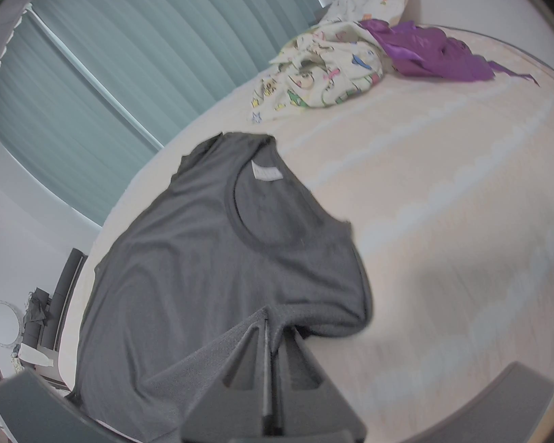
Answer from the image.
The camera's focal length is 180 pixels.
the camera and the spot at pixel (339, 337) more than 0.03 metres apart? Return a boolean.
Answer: True
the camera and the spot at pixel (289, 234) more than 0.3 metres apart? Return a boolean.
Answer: False
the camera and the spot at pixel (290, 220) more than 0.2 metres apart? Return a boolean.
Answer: False
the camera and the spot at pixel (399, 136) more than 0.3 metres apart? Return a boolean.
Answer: False
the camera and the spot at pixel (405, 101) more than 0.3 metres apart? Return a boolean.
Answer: False
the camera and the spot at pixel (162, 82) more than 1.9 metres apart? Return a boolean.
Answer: False
